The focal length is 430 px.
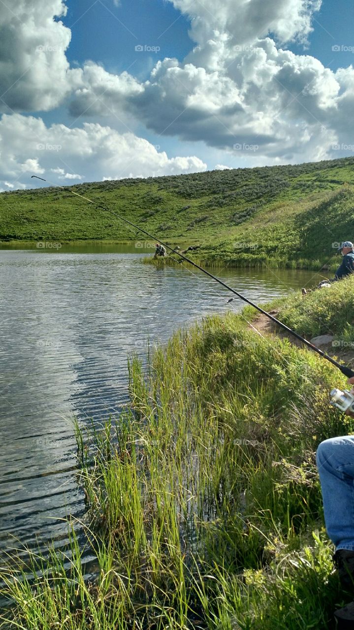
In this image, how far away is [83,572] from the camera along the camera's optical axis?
408cm

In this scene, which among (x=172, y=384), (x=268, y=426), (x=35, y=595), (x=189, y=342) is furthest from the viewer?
(x=189, y=342)

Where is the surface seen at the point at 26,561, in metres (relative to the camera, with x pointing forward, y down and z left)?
(4.28, 2.45, 1.50)

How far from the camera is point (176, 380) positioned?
8484 millimetres

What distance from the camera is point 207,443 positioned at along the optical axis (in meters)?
6.02

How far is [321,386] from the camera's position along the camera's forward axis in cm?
575

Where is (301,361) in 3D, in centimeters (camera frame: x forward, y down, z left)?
(724, 77, -208)

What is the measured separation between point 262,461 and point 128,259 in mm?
43549

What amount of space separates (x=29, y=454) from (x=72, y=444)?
2.11 feet

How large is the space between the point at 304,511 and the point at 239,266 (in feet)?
111

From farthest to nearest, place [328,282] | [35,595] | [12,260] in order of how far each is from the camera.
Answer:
[12,260]
[328,282]
[35,595]

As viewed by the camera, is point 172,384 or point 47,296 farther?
point 47,296

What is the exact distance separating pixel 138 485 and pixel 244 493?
130 cm

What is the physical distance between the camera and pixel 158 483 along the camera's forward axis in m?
5.12

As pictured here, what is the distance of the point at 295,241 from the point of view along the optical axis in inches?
1495

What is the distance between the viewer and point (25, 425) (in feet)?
24.4

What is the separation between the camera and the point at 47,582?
3.47 meters

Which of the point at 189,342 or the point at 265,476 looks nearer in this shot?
the point at 265,476

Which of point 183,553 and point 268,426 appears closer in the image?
point 183,553

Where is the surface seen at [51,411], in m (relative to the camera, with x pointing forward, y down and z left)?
(8.02, 1.79, 2.33)

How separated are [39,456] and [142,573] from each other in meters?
3.00

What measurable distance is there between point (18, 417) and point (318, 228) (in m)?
34.7

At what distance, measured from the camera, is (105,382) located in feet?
31.0
